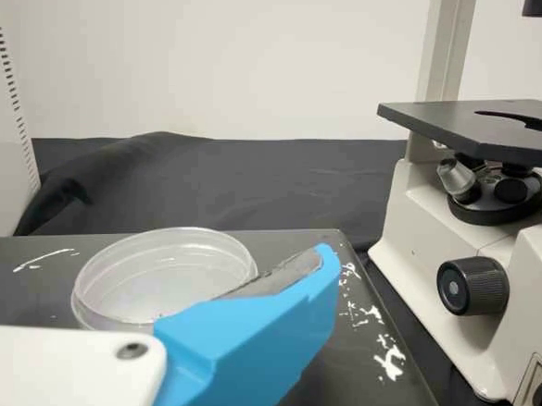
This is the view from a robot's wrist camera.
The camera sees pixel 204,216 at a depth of 587 mm.
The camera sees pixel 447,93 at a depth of 446 mm.
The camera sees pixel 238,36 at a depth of 912 mm.
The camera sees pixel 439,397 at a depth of 294 mm.
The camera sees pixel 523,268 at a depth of 271 mm.
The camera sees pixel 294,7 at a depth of 884 mm.
